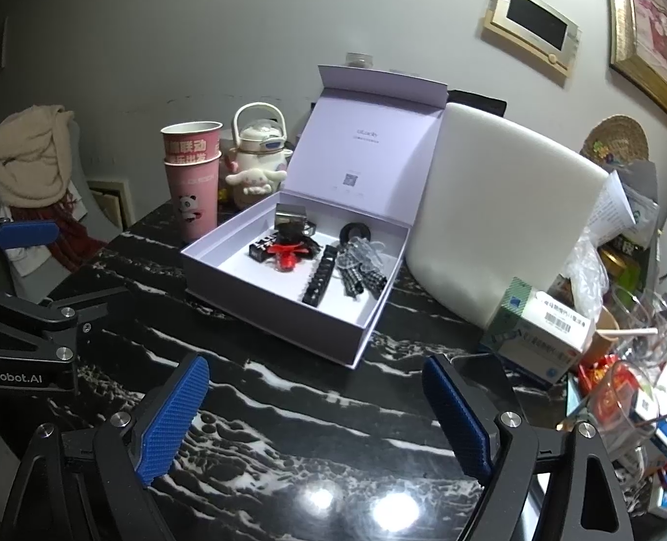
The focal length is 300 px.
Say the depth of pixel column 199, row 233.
That's 16.5 in.
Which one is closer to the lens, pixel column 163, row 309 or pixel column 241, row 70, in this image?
Pixel column 163, row 309 is closer to the camera.
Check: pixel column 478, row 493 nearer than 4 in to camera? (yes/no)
no
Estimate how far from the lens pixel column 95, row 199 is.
Looks like 34.6 in.
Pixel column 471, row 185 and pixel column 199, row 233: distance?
Just about 15.1 in.
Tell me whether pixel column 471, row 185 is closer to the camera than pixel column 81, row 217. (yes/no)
yes
